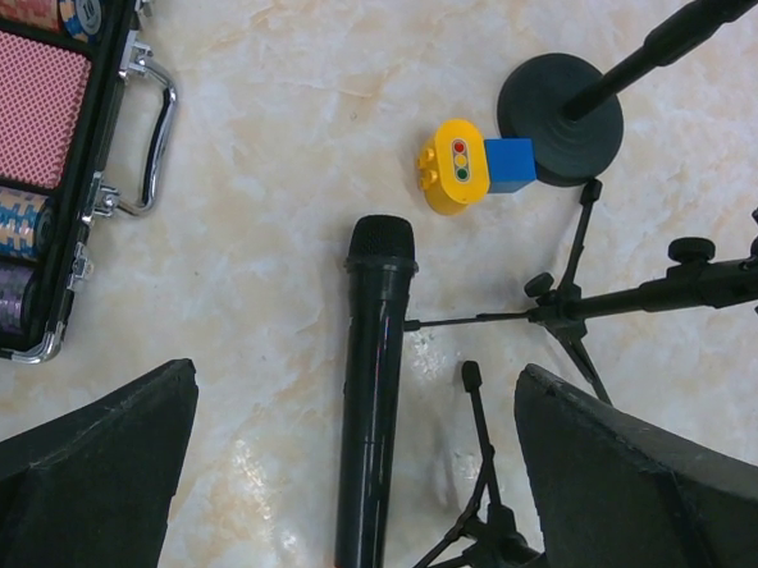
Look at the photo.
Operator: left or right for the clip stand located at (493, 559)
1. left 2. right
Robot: 2
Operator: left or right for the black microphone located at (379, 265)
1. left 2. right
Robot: 2
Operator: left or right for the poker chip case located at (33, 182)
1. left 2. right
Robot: 1
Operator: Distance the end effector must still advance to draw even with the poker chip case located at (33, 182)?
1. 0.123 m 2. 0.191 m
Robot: 2
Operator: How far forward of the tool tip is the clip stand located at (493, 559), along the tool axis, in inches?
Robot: 0.6 in
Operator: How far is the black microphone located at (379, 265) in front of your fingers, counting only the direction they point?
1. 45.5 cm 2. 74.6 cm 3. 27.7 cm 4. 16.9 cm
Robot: 4
